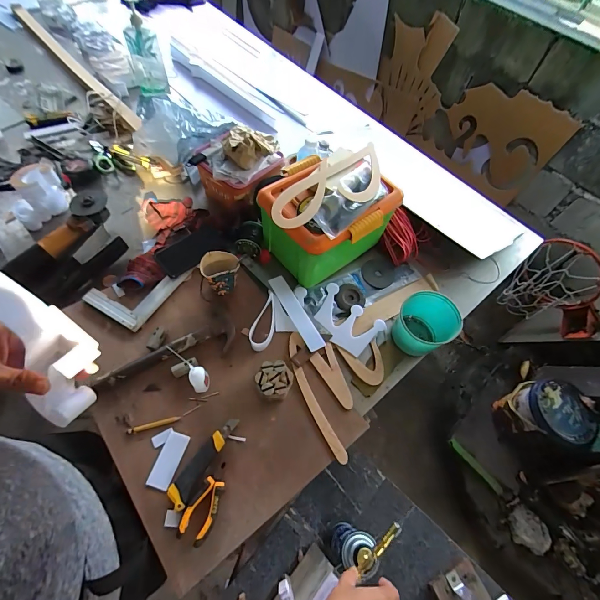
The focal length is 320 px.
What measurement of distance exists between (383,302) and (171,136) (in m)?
0.65

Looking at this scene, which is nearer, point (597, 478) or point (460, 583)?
point (460, 583)

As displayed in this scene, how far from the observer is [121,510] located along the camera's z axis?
1.769 feet

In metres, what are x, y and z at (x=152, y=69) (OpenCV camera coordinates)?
(-0.472, -0.736, 1.036)

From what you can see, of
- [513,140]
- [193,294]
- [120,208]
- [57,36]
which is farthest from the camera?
[513,140]

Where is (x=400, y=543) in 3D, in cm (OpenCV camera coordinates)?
(22.2, 54.0, 72.1)

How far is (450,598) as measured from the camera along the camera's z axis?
2.166ft

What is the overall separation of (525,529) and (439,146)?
5.794ft

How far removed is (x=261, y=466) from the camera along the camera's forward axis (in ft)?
1.96

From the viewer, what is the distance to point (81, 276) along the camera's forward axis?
30.14 inches

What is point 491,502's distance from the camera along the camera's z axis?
1182 millimetres

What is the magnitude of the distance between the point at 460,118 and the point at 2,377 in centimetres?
197.1

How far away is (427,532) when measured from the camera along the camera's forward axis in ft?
2.43

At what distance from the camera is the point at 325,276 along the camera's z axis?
0.84m

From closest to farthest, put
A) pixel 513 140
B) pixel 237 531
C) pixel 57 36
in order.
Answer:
pixel 237 531 < pixel 57 36 < pixel 513 140

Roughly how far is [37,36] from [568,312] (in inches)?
91.84

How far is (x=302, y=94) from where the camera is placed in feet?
4.48

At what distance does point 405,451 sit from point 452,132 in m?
1.57

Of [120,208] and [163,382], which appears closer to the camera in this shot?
[163,382]

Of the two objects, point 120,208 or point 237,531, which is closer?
point 237,531

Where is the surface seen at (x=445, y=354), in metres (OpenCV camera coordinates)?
(0.706, 0.267, 1.578)

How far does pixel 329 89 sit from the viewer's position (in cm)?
130.5

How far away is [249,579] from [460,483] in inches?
34.41
